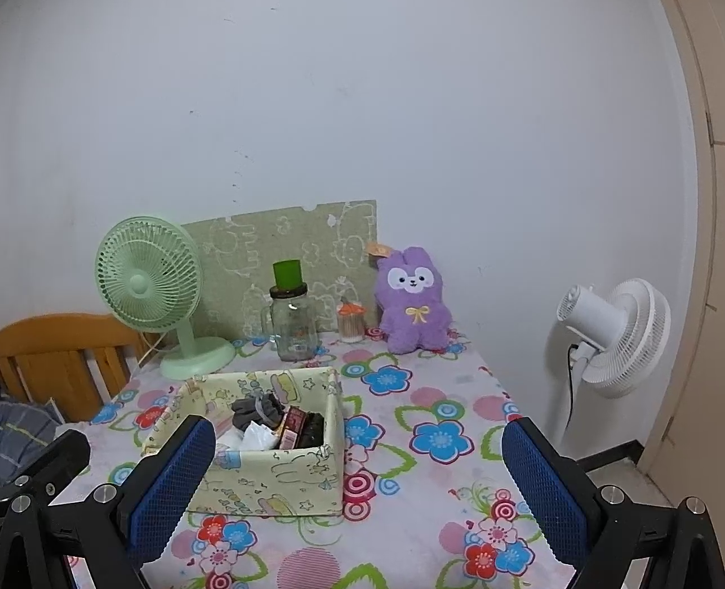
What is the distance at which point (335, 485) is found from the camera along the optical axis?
0.285 meters

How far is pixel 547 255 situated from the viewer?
0.772 metres

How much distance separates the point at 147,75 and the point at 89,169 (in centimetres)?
27.4

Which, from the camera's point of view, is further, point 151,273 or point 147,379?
point 147,379

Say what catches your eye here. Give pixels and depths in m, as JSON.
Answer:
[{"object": "floral table", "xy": [406, 566], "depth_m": 0.235}]

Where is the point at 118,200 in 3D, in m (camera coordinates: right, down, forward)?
(-0.589, -0.240, 0.669)

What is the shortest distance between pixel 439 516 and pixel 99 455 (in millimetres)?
487

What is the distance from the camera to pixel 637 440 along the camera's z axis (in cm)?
100.3

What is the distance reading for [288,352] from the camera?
640 millimetres

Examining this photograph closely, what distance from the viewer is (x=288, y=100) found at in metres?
0.645

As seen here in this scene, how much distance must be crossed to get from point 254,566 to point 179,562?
0.082 metres

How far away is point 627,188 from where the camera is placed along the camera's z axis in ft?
2.398

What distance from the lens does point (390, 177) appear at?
707 mm

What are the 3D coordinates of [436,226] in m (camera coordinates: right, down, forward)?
(0.161, -0.150, 0.741)

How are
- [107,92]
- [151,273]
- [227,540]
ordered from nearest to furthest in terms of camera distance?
1. [227,540]
2. [151,273]
3. [107,92]

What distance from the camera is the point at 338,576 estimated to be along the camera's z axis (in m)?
0.229

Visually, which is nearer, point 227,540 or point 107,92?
point 227,540

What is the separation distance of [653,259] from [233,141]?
1201 millimetres
